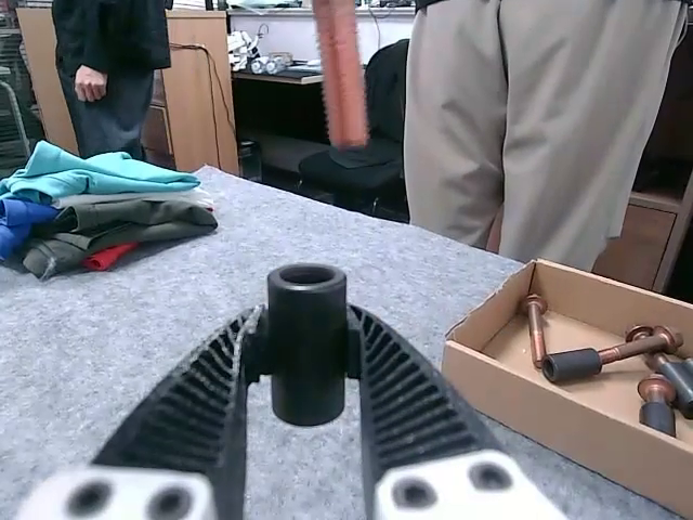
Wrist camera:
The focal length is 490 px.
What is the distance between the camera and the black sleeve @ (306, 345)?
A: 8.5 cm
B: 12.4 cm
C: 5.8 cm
B
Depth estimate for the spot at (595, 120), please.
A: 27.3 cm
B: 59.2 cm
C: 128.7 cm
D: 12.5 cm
B
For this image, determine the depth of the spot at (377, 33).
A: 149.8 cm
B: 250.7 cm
B
